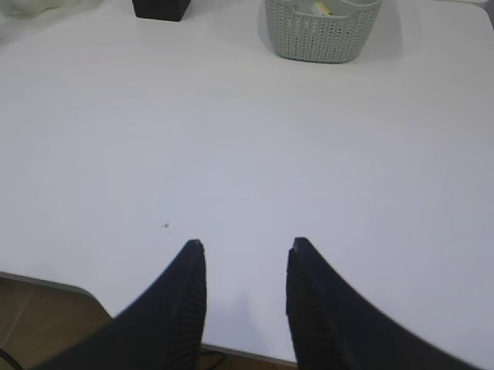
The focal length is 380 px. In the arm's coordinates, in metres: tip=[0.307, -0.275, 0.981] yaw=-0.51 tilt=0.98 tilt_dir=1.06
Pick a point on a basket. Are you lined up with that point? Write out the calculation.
Basket: pixel (323, 35)
Where the gripper would land if lowered vertically: (243, 344)
Error right in the image ~ 0.109 m
Error up in the image ~ 0.361 m
Image right, in the arm's axes = (cos(yaw), sin(yaw)) = (cos(-0.51), sin(-0.51)) = (0.873, -0.488)
Image up, in the arm's axes = (-sin(yaw), cos(yaw)) = (0.488, 0.873)
Move = error right * image right + error up * image up = 0.109 * (0.873, -0.488) + 0.361 * (0.488, 0.873) = (0.271, 0.262) m
Target = tip + move = (0.307, -0.275) + (0.271, 0.262) = (0.578, -0.013) m
Distance to move = sqrt(0.271**2 + 0.262**2) = 0.377 m
Lined up (within 0.02 m)? 0.377 >= 0.02, so no
